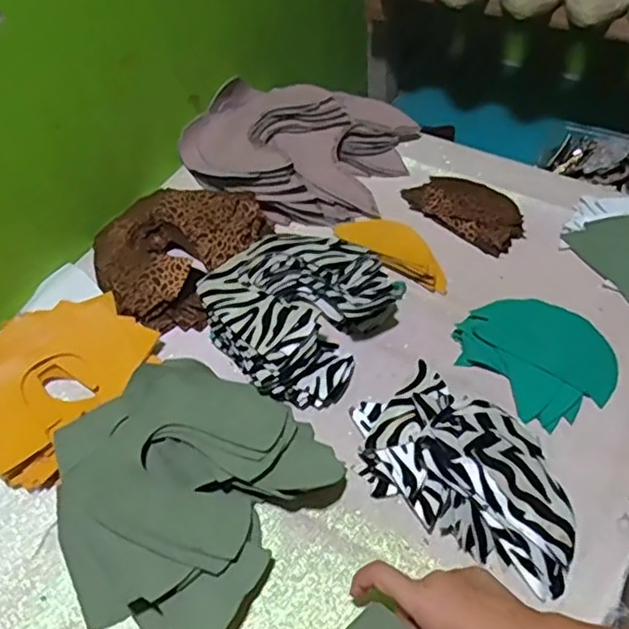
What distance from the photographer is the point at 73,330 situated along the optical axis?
25.28 inches

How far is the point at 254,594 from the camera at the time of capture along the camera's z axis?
1.608ft

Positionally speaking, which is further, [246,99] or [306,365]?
[246,99]

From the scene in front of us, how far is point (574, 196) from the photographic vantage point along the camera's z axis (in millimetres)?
719

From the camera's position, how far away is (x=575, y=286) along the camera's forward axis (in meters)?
0.665

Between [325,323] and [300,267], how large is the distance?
6.3 cm

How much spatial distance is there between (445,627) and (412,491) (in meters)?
0.122

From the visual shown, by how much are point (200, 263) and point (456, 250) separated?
0.939 feet

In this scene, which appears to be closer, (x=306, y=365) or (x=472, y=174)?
(x=306, y=365)

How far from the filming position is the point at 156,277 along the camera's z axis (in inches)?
26.32

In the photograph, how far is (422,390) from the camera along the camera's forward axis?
23.09 inches

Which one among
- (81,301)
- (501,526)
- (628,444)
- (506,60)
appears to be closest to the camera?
(501,526)

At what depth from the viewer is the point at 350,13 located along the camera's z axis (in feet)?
3.529

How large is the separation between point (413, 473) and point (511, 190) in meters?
0.384

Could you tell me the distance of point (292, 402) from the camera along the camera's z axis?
0.595 meters

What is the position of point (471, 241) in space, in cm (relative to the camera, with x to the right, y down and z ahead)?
(17.6, -8.2, 71.2)

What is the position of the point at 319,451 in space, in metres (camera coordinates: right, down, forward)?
(0.005, 0.120, 0.557)

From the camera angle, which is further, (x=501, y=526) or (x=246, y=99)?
(x=246, y=99)

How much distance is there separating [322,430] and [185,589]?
180mm

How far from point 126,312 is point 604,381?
47.9 centimetres

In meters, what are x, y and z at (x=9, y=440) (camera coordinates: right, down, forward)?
(-0.275, 0.114, 0.574)

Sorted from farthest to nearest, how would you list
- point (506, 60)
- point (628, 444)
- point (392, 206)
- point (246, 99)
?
point (506, 60) → point (246, 99) → point (392, 206) → point (628, 444)

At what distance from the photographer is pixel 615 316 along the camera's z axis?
0.636m
